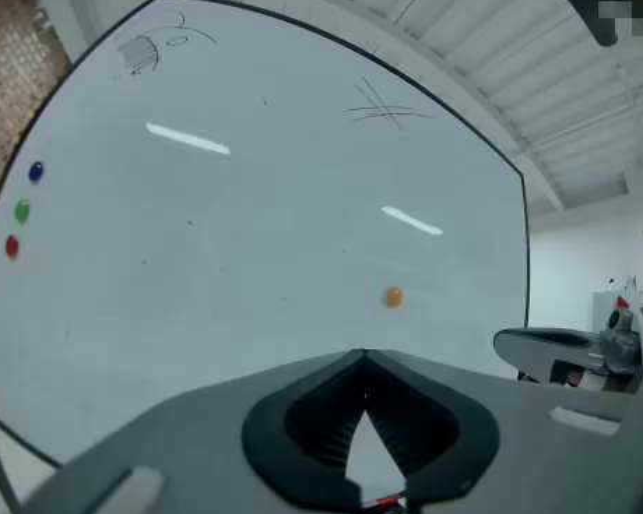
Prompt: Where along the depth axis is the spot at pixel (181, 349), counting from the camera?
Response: 0.221 meters, roughly.

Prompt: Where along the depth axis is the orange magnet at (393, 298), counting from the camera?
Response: 0.305 meters, roughly.

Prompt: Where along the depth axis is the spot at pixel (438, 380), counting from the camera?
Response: 0.068 meters, roughly.

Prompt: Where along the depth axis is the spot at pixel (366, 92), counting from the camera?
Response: 0.338 meters, roughly.

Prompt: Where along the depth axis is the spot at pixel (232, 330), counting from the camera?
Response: 0.241 meters, roughly.

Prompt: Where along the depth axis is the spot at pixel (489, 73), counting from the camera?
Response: 0.978 meters, roughly.

